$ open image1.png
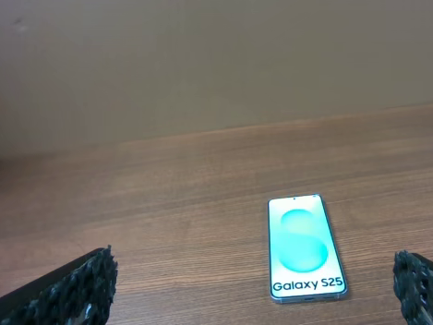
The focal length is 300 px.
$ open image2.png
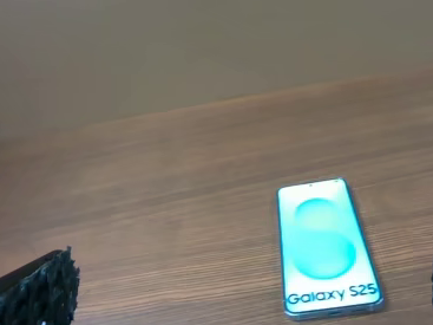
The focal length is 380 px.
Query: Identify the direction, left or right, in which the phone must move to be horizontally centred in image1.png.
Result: left
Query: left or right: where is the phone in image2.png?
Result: right
